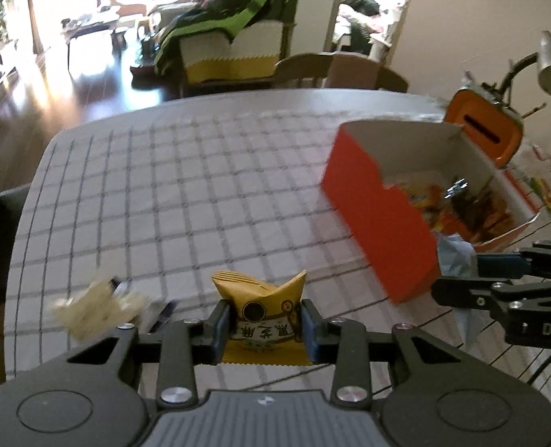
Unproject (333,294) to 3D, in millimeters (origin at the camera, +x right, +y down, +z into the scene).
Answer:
(66, 79, 326)

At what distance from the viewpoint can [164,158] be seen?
0.431 m

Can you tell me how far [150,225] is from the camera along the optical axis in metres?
0.350

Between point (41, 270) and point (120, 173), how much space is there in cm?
18.5

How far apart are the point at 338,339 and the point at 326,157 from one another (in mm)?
418

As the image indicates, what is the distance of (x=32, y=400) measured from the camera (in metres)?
0.042

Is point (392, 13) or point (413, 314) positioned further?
point (392, 13)

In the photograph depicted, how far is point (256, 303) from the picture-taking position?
134 mm

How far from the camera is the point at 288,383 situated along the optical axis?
0.841 feet

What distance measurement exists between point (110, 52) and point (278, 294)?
12.698ft

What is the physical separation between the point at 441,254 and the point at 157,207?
13.01 inches

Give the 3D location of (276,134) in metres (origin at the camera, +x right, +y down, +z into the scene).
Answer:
(0.002, -0.156, 0.506)

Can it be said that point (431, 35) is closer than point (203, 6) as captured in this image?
Yes

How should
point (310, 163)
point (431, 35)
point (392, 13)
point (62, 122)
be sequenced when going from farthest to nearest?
point (392, 13)
point (62, 122)
point (431, 35)
point (310, 163)

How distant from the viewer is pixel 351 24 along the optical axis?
2.860m

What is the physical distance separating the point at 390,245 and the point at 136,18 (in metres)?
4.530

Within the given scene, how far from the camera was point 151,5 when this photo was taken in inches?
120.61

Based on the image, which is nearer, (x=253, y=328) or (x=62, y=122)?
(x=253, y=328)

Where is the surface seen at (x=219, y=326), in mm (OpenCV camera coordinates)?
(-21, 39, 108)

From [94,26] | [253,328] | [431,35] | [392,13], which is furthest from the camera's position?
[392,13]

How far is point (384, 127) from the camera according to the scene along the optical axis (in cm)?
39.0

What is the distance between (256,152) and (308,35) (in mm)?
2007

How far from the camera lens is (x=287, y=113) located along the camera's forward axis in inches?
21.96
